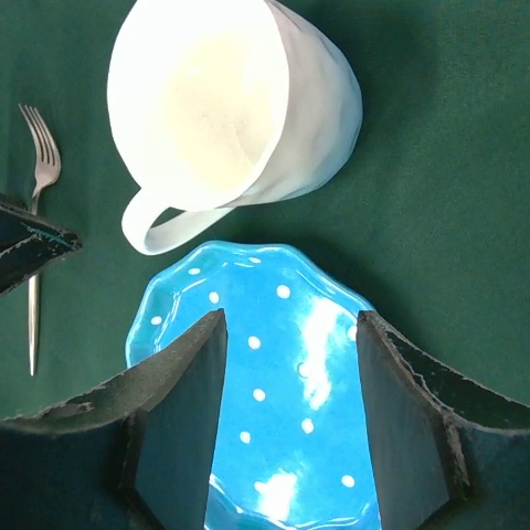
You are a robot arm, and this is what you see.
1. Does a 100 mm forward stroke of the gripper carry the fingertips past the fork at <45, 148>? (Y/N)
N.
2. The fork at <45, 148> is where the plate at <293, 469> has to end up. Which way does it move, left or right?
Left.
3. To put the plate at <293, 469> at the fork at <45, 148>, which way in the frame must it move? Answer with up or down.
Up.
